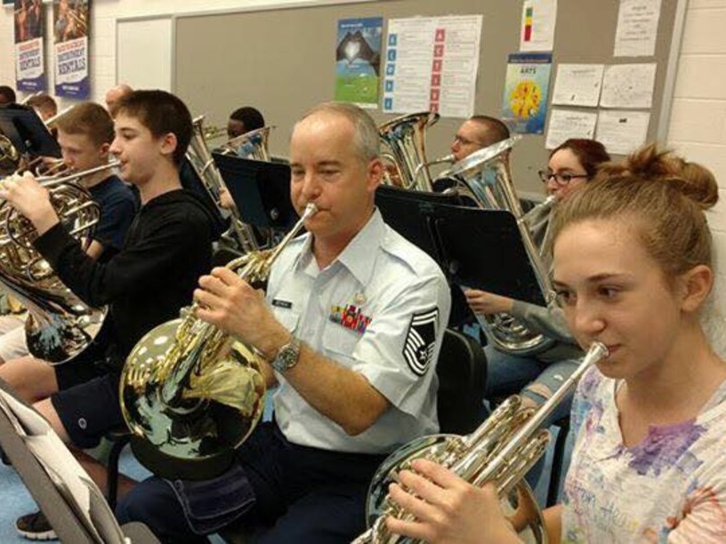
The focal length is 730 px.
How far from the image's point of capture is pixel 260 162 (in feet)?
10.2

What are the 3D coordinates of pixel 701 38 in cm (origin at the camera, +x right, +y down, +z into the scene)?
(157, -109, 348)

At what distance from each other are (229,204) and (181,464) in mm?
2570

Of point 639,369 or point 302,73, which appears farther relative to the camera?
point 302,73

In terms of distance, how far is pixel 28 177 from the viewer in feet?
7.71

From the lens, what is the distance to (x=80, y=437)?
2162 mm

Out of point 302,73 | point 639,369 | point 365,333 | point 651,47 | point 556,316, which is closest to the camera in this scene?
point 639,369

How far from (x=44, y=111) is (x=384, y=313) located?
221 inches

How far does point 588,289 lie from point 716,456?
28 cm

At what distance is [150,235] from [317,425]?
90cm

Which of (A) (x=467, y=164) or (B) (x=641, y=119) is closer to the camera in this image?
(A) (x=467, y=164)

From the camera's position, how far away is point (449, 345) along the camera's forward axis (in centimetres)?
188

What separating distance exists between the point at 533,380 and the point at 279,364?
4.49 feet

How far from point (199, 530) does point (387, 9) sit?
389 cm

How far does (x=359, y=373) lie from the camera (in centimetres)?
159

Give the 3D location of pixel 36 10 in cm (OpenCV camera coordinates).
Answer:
(-373, -300, 814)

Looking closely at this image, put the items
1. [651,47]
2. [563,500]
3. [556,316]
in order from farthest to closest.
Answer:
[651,47]
[556,316]
[563,500]

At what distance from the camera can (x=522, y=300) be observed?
7.36 feet

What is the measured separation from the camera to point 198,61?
629 cm

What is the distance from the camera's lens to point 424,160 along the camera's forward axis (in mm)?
3585

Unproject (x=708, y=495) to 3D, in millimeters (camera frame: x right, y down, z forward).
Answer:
(470, 305, 1020)

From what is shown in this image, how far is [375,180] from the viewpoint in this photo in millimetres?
1839

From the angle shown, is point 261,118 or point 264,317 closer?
point 264,317
